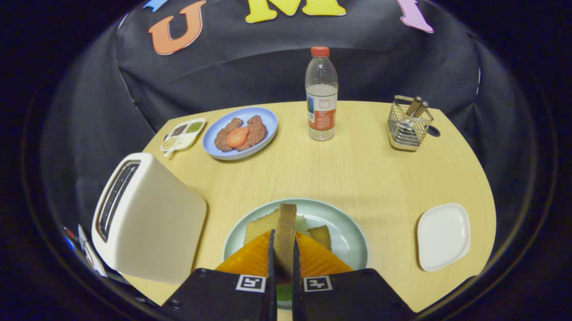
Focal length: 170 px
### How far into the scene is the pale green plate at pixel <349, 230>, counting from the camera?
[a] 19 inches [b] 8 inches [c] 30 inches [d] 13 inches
[b]

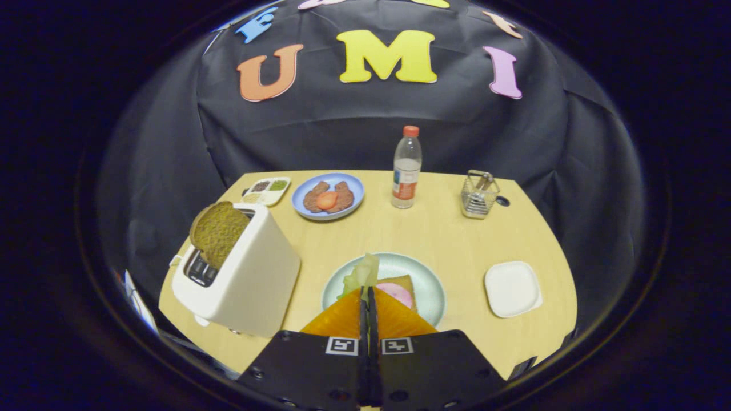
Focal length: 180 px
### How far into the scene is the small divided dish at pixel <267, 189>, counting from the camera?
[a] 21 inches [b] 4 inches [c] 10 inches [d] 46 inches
[a]

